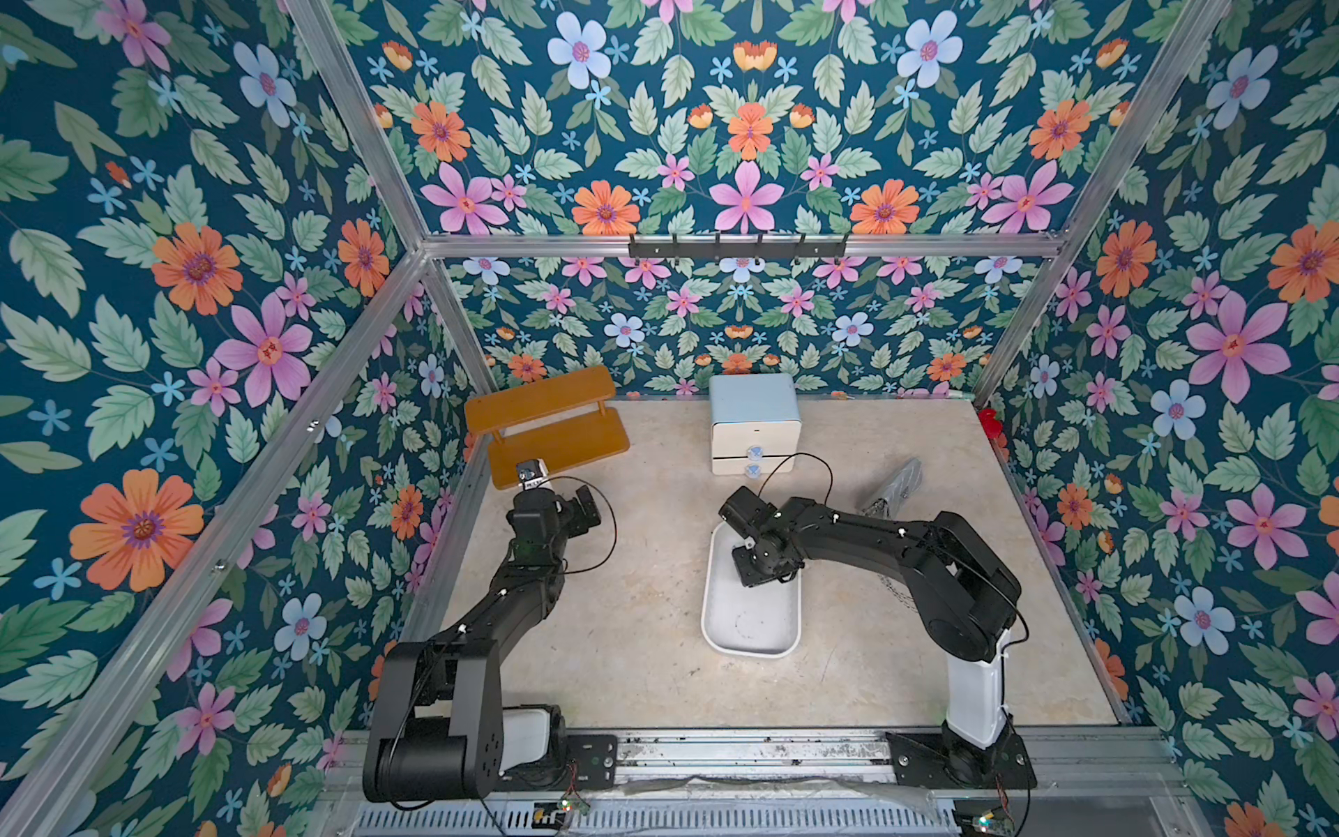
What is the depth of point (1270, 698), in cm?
62.9
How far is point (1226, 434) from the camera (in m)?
0.68
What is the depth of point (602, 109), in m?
0.79
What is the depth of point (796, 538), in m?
0.66
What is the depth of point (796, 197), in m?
0.90
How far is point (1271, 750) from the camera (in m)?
0.63
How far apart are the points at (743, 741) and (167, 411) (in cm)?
82.8
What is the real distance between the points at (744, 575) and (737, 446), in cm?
27.6
